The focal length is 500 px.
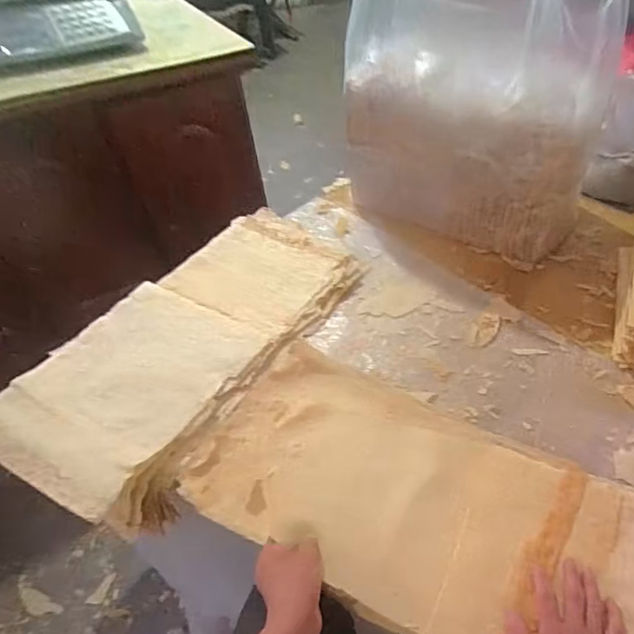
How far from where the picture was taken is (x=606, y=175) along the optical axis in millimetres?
1483

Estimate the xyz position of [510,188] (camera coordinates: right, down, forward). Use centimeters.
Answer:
(34.5, -22.2, 87.4)

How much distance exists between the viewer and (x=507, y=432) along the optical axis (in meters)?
0.670

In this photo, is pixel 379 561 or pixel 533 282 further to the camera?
pixel 533 282

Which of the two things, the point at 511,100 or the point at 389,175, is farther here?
the point at 389,175

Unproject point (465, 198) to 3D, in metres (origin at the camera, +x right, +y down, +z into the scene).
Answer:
(0.280, -0.214, 0.928)

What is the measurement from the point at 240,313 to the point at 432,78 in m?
0.518

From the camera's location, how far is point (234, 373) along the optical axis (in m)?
0.788

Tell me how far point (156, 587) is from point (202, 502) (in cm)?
54.9

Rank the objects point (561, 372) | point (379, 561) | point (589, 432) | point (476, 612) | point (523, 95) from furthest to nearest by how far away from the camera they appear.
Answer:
point (523, 95), point (561, 372), point (589, 432), point (379, 561), point (476, 612)

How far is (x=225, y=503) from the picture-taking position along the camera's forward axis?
0.637 metres

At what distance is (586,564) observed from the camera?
1.680 feet

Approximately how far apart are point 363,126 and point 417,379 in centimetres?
50.5

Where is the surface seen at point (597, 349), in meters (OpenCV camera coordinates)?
(0.464, 0.053, 0.759)

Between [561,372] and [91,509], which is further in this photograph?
[561,372]

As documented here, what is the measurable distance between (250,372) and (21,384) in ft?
1.034

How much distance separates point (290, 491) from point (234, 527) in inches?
3.12

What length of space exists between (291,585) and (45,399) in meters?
0.470

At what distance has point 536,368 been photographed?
74.7cm

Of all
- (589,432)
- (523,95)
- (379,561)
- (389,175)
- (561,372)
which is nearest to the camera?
(379,561)

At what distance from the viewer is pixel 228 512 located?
629 mm

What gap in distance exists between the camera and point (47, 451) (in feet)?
2.317

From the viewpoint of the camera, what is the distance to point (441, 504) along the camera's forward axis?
1.946 feet
